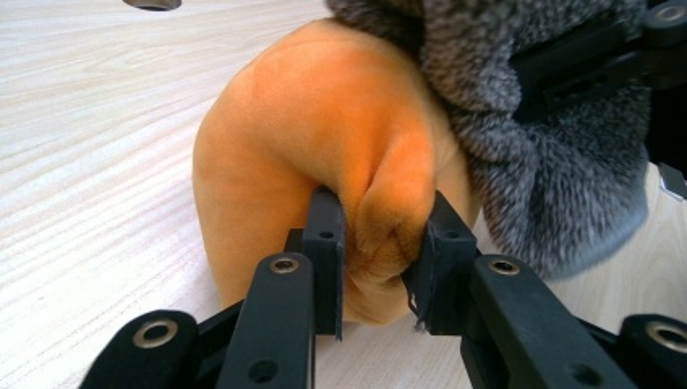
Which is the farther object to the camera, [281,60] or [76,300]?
[76,300]

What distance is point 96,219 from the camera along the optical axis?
16.5cm

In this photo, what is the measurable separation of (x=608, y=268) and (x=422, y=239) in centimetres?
21.9

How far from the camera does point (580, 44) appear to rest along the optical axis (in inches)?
3.65

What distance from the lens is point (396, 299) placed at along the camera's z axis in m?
0.101

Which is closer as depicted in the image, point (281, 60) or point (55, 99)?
point (281, 60)

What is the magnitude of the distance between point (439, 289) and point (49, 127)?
226mm

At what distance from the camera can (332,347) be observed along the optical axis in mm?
154

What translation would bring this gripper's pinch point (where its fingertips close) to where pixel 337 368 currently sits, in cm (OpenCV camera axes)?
(-1.2, 6.6, 3.5)

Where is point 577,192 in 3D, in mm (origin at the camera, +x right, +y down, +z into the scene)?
(73, -1, 109)

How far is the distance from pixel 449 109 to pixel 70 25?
299mm

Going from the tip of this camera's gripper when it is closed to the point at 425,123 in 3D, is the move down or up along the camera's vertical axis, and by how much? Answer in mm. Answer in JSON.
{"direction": "up", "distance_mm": 24}

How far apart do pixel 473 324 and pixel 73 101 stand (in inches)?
9.84

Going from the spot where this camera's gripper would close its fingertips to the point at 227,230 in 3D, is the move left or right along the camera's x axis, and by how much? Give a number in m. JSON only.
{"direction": "left", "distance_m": 0.045}

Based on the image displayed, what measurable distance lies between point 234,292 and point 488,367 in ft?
0.285

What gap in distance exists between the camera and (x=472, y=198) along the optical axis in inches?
4.52

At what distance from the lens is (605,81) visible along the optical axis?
0.096 meters

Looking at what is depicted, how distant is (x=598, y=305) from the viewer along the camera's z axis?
20.8 centimetres

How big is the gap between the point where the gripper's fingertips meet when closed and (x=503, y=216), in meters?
0.042

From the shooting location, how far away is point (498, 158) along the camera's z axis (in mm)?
110

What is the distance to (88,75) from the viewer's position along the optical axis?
22.9 cm

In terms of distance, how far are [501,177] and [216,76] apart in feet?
0.738

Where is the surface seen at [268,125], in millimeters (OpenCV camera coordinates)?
(-19, -17, 88)

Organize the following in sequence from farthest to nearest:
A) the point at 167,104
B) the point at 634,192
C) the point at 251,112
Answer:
the point at 167,104
the point at 634,192
the point at 251,112

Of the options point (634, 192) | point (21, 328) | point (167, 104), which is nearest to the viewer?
point (634, 192)

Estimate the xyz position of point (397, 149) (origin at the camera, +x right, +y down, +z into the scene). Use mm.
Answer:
(13, -10, 82)

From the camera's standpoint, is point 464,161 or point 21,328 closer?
point 464,161
